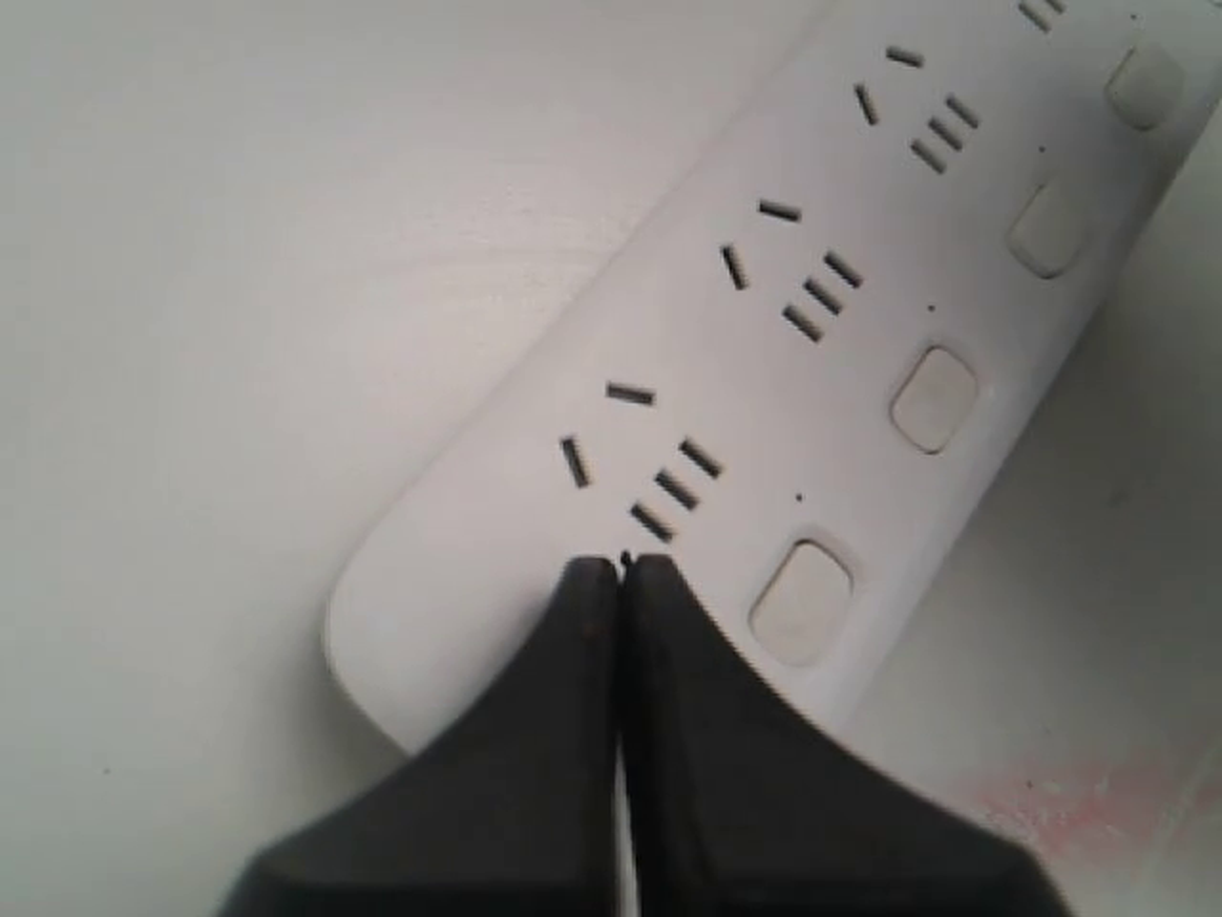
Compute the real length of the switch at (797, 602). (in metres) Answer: 0.018 m
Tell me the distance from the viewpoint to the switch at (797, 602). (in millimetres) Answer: 144 mm
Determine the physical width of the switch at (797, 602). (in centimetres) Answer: 1.2 cm
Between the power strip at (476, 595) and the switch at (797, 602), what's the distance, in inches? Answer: 1.9 in
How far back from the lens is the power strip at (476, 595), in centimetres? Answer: 12.9 cm
